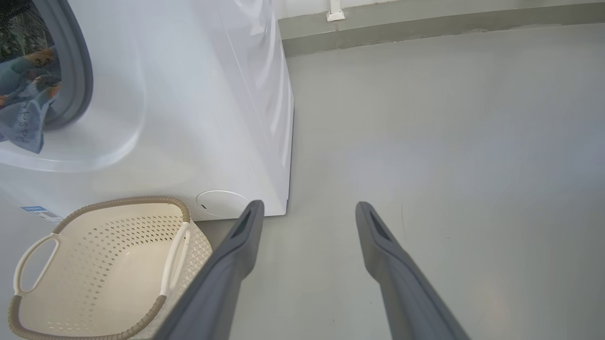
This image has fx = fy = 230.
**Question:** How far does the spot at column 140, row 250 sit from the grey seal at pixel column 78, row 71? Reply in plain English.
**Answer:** The spot at column 140, row 250 lies at a distance from the grey seal at pixel column 78, row 71 of about 40.8 cm.

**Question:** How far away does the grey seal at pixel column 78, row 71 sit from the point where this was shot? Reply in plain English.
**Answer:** In camera coordinates, the grey seal at pixel column 78, row 71 has a depth of 24.9 cm.

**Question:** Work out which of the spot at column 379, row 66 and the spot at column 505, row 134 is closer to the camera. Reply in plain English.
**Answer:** Between the spot at column 379, row 66 and the spot at column 505, row 134, the one that comes first in depth is the spot at column 505, row 134.

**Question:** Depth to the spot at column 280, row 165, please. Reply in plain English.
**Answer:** The spot at column 280, row 165 appears at a camera distance of 45.7 cm.

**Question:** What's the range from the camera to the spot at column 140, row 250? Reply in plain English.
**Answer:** The scene depth at the spot at column 140, row 250 is 50.8 cm.

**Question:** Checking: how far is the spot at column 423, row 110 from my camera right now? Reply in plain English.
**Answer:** The z-distance from the camera to the spot at column 423, row 110 is 60.9 cm.

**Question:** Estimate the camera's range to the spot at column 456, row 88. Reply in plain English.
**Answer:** The camera's distance to the spot at column 456, row 88 comes out to 63.9 cm.

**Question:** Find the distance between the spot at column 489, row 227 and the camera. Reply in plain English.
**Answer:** In this image, the depth of the spot at column 489, row 227 is roughly 39.4 cm.

